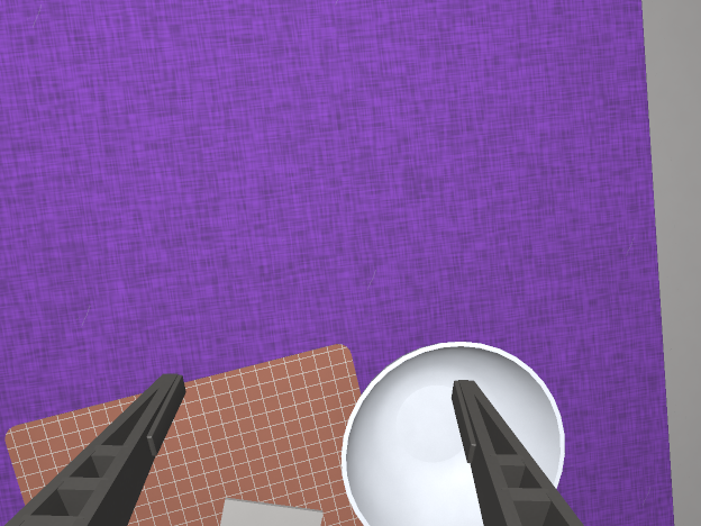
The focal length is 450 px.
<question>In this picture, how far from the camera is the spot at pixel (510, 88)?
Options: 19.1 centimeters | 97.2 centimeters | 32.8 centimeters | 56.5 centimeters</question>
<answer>32.8 centimeters</answer>
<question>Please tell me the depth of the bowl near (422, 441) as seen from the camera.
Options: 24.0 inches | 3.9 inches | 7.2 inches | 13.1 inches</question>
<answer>13.1 inches</answer>
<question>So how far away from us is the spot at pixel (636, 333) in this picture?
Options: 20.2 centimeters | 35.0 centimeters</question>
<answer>35.0 centimeters</answer>
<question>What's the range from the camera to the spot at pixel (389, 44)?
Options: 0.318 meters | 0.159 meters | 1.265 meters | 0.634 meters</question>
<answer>0.318 meters</answer>
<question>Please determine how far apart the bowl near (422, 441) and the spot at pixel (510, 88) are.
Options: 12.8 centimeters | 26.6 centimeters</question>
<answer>26.6 centimeters</answer>
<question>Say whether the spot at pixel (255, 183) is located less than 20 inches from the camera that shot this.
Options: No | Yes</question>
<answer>Yes</answer>
